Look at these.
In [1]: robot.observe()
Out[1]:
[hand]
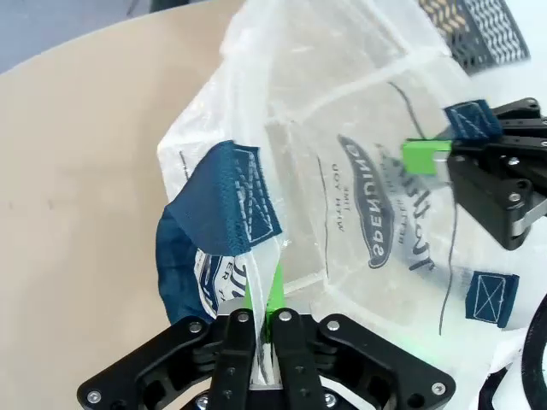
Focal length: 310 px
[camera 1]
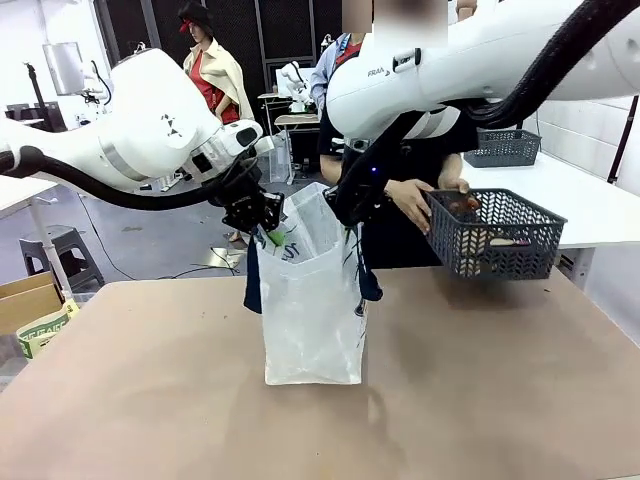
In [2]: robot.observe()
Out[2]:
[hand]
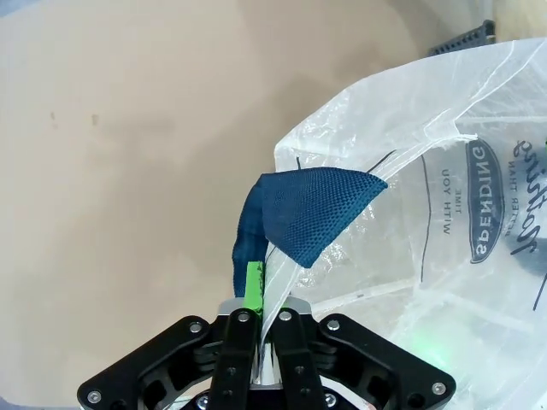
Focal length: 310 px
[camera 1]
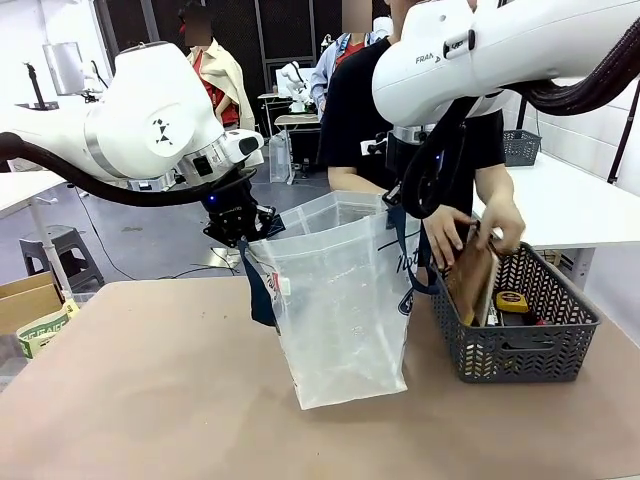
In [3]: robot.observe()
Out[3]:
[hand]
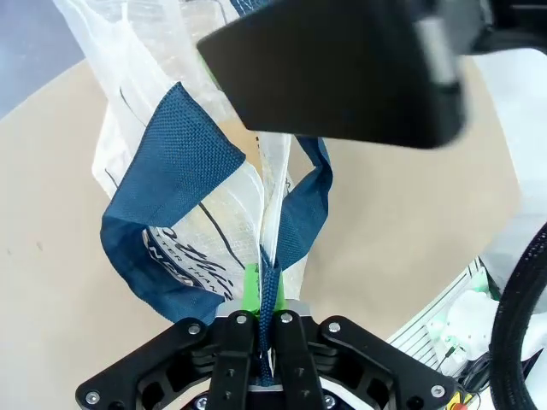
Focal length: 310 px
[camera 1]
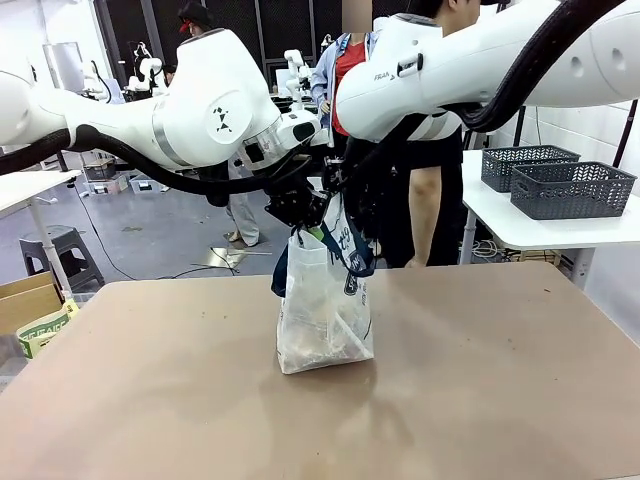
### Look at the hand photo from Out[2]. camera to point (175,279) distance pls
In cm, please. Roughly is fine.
36 centimeters

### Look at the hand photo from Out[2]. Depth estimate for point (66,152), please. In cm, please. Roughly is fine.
30 centimeters

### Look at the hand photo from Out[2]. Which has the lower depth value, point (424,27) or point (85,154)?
point (85,154)

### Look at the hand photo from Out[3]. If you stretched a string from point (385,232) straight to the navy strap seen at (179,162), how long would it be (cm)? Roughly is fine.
37 centimeters

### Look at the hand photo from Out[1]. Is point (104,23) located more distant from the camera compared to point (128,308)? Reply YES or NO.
YES

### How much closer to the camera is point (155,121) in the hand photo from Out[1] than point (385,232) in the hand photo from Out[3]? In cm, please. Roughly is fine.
11 centimeters

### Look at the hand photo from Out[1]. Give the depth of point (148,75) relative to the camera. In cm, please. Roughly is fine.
33 centimeters

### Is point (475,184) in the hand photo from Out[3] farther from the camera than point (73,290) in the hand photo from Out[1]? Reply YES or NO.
YES

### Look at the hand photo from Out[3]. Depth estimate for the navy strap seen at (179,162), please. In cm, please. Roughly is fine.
14 centimeters

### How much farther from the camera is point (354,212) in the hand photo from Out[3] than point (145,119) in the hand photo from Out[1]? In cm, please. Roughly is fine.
10 centimeters

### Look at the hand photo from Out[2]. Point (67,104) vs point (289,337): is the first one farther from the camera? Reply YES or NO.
YES

